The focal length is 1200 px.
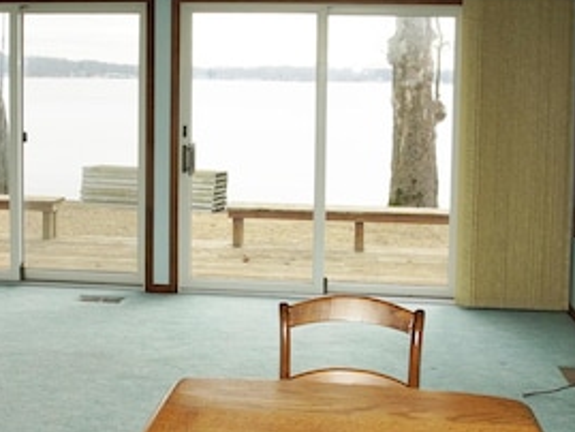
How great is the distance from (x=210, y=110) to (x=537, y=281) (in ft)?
7.88

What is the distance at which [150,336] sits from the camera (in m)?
6.60

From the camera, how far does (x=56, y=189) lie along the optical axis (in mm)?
8331

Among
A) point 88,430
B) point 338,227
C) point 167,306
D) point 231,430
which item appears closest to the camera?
point 231,430

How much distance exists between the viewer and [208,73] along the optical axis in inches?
319

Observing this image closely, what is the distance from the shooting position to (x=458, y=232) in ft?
25.7

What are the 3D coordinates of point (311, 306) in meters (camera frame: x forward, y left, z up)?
(3.15, -0.06, -0.24)

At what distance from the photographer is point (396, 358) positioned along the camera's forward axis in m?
6.32

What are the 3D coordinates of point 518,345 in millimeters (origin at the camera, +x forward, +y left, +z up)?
(6669, -1243, -705)

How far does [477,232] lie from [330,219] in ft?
4.58

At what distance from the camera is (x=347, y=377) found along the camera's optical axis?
326 centimetres

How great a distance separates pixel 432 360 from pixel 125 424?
1.95 m

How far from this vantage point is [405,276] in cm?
865

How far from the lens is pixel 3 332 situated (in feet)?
21.6

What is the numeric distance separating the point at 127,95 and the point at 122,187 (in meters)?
0.63

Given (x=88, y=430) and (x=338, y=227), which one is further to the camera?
(x=338, y=227)

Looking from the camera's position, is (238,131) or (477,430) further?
(238,131)

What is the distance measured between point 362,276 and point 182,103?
70.7 inches

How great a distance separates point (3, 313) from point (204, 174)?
1.86 metres

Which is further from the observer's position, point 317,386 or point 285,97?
point 285,97

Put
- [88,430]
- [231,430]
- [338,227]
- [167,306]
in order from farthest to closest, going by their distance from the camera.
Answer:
[338,227], [167,306], [88,430], [231,430]

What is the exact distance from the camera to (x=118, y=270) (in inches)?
327

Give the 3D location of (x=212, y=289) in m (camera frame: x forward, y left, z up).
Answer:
(8.10, 0.50, -0.50)
